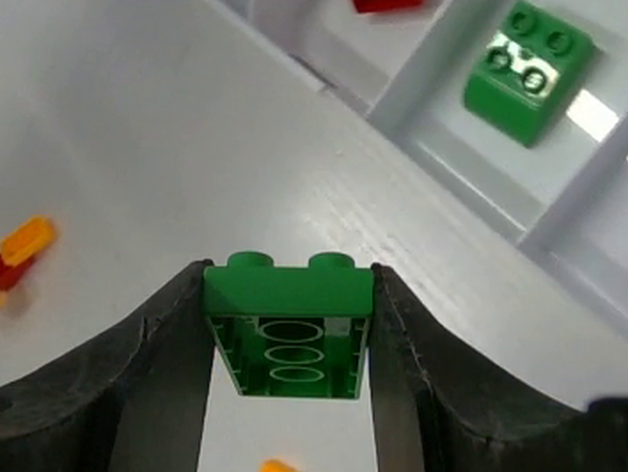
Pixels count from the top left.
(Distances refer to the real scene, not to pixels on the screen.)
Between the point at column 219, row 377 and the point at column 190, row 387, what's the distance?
As the crow flies, the point at column 219, row 377 to the point at column 190, row 387 is 255mm.
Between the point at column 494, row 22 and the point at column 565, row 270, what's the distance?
As the crow flies, the point at column 494, row 22 to the point at column 565, row 270 is 106mm.
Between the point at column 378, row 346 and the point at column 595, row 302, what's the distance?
As the crow flies, the point at column 378, row 346 to the point at column 595, row 302 is 174mm.
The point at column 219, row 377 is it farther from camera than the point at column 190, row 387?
Yes
